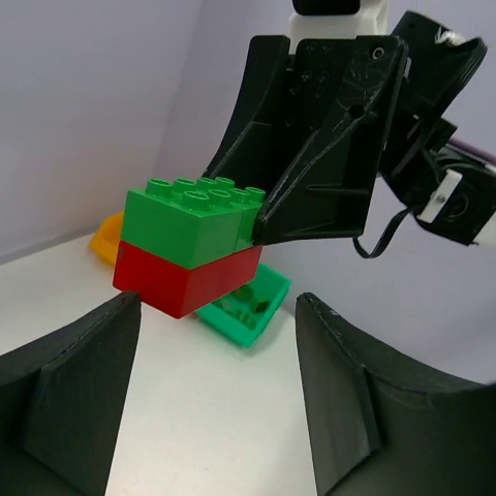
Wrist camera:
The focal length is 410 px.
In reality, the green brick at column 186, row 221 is 4.3 cm wide.
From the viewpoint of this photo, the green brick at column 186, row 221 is 13.3 cm away.
